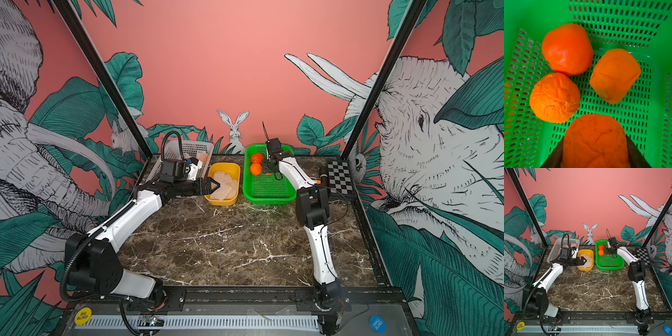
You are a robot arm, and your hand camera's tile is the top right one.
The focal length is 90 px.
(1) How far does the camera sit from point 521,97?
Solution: 13.8 centimetres, roughly.
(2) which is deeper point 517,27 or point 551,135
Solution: Point 551,135 is further.
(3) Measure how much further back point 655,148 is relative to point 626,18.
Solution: Point 655,148 is 2.0 centimetres farther back.
